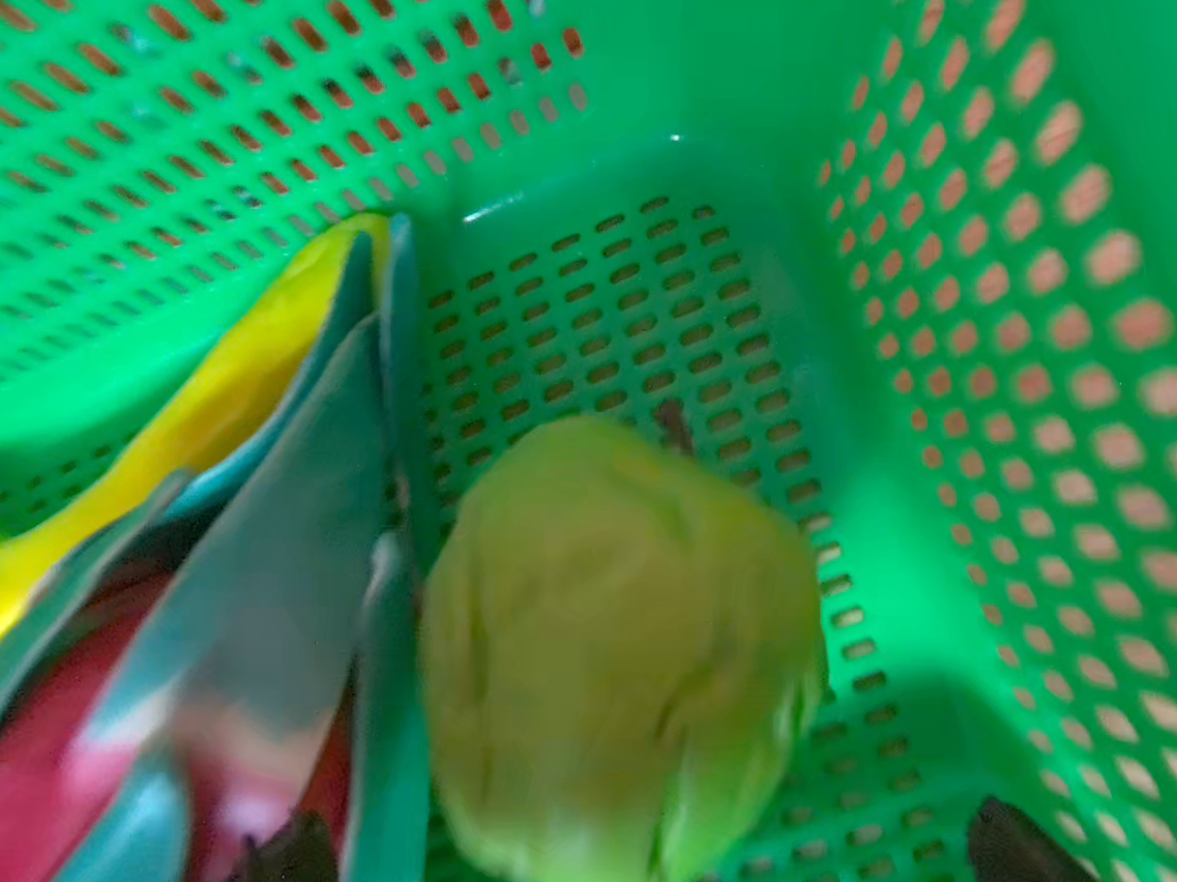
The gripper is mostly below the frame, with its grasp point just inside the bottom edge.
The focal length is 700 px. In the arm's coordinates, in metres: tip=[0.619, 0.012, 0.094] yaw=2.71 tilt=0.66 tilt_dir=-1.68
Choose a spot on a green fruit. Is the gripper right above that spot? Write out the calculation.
Green fruit: at (620, 674)
Spot straight below the gripper: (660, 823)
Offset right in the image ≈ -0.006 m
Offset up in the image ≈ 0.019 m
Image right, in the arm's axes = (cos(yaw), sin(yaw)) = (cos(2.71), sin(2.71)) = (-0.908, 0.418)
Image up, in the arm's axes = (-sin(yaw), cos(yaw)) = (-0.418, -0.908)
Move = offset right × image right + offset up × image up = -0.006 × (-0.908, 0.418) + 0.019 × (-0.418, -0.908) = (-0.002, -0.020) m
Goal = tip + move = (0.619, 0.012) + (-0.002, -0.020) = (0.617, -0.008) m
Distance to move = √((-0.002)² + (-0.020)²) = 0.02010 m
Lined up (within 0.02 m)? 0.02010 ≥ 0.02, so no
